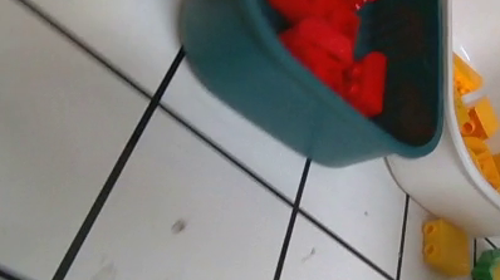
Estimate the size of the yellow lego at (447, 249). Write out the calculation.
Physical size ≈ 4.0 cm
Endpoints: (447, 221), (447, 275)
Apparent size = 275 - 221 = 54 px
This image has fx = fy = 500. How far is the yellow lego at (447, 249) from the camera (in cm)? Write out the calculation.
Distance = focal length · physical size / apparent size = 500 · 4.0 / 54 = 37.0 cm
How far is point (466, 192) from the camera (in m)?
0.335
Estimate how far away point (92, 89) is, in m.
0.217
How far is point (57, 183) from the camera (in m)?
0.195
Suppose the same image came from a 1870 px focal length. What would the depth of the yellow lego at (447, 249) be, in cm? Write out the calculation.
Distance = focal length · physical size / apparent size = 1870 · 4.0 / 54 = 138.5 cm
